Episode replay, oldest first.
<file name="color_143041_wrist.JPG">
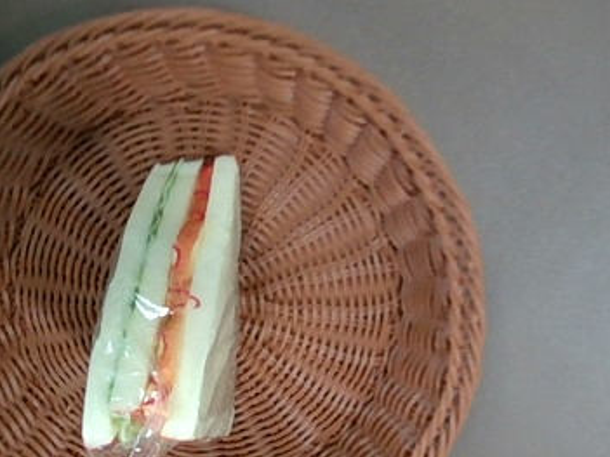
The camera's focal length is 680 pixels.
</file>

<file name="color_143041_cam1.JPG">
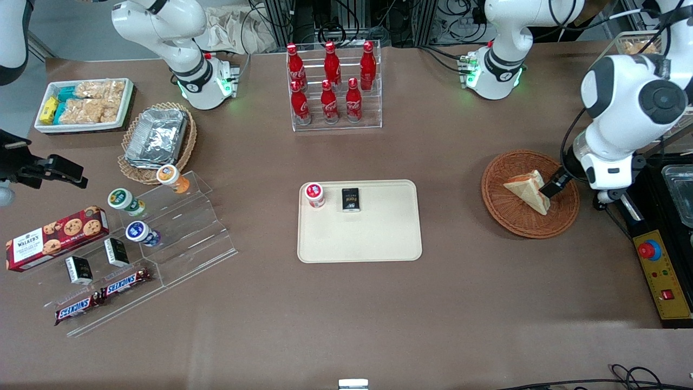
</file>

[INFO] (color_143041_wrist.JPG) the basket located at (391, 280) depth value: 0.368 m
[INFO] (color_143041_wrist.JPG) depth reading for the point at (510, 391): 0.377 m
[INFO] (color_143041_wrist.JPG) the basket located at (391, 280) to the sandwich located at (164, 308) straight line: 0.133 m
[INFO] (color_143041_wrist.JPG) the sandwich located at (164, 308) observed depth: 0.291 m
